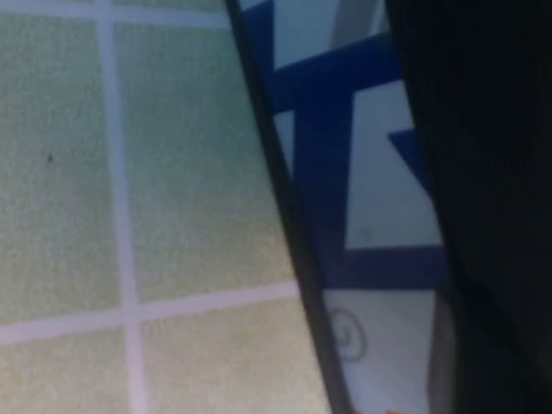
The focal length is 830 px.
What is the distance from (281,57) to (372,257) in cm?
3.7

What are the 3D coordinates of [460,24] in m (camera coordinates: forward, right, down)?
(0.121, 0.027, -0.026)

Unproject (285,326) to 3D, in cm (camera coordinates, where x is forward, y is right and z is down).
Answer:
(14.5, 0.2, 2.1)

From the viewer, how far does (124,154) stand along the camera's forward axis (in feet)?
0.424

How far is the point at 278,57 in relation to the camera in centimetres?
13.9

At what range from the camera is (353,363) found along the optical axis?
0.473 feet

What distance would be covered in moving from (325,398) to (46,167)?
0.064 m

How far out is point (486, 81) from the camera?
4.87 inches

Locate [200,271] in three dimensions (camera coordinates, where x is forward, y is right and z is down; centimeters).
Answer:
(13.6, -1.2, 1.1)

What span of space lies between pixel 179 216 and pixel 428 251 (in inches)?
1.56

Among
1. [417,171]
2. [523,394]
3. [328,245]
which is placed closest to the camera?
[523,394]

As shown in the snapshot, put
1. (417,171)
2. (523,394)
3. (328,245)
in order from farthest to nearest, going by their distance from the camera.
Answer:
(328,245), (417,171), (523,394)

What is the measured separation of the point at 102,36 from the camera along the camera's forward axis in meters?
0.129

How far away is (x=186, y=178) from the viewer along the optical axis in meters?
0.136

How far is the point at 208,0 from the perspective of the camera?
141 millimetres

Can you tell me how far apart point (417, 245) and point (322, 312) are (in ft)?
0.091

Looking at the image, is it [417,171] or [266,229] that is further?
[266,229]

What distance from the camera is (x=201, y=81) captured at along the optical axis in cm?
13.9

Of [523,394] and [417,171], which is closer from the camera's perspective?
[523,394]

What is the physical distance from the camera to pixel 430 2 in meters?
0.119

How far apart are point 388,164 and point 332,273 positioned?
2.6cm

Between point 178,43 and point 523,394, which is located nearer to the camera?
point 523,394
